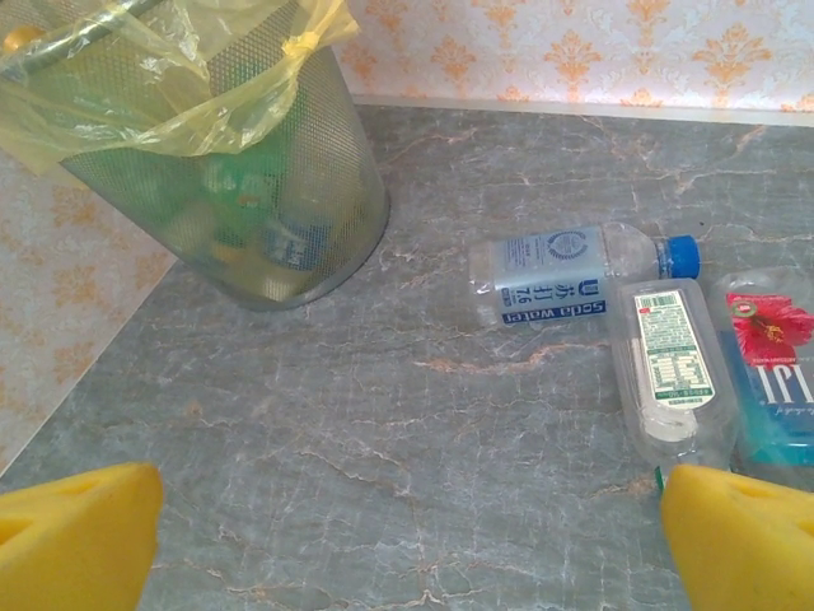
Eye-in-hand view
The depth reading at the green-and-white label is 28.8 cm.
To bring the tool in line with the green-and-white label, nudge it right.
